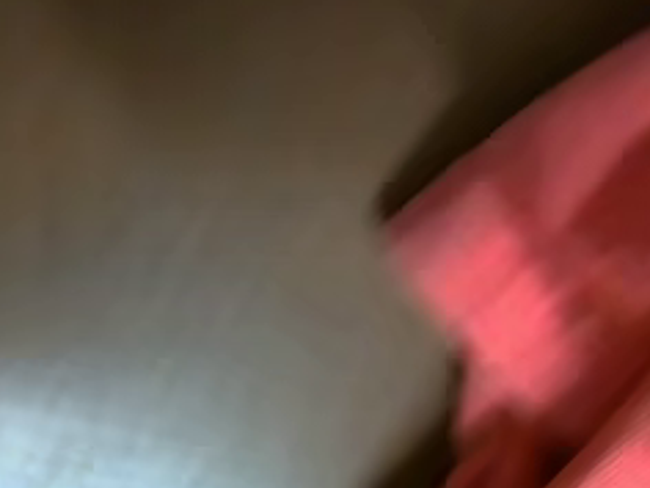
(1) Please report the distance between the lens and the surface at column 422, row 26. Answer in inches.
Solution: Approximately 5.5 inches.
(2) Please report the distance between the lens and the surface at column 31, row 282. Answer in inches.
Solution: Approximately 5.2 inches.
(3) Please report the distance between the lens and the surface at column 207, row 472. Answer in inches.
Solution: Approximately 5.7 inches.
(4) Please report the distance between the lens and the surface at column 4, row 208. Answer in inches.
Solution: Approximately 5.1 inches.
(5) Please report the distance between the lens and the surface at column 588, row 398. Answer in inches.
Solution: Approximately 5.6 inches.
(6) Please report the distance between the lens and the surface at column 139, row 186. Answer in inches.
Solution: Approximately 5.3 inches.
